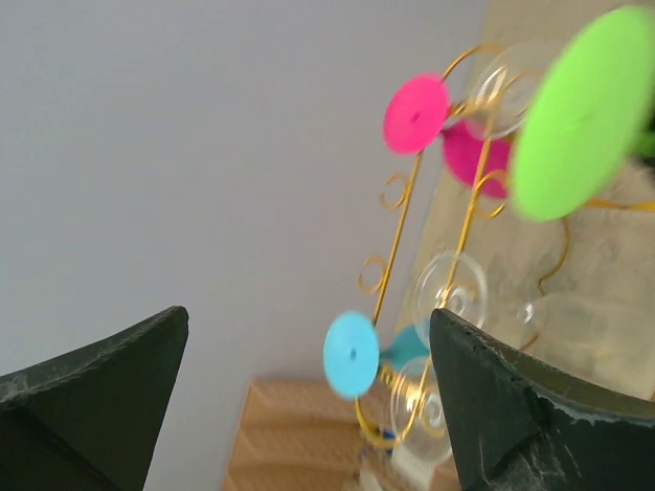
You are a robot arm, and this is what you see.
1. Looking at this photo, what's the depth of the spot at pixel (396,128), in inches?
15.1
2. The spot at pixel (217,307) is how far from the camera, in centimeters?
64.4
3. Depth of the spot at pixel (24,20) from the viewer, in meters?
0.469
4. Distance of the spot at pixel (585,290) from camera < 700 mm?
yes
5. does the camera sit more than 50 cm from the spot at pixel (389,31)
yes
